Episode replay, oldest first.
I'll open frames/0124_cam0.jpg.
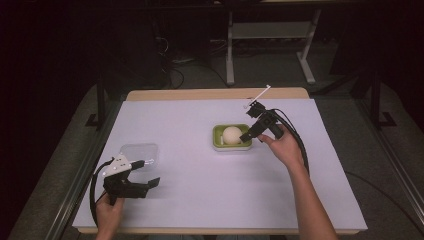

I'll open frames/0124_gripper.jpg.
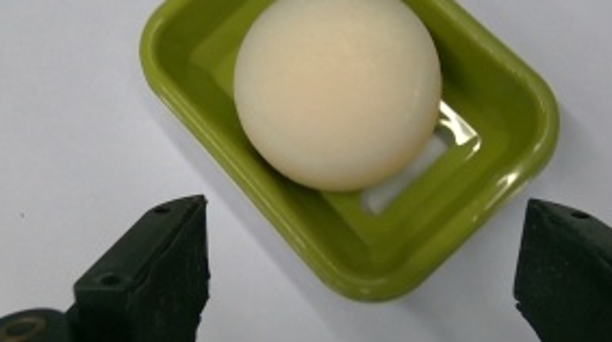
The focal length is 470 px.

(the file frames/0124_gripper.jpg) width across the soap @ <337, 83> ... 79 millimeters
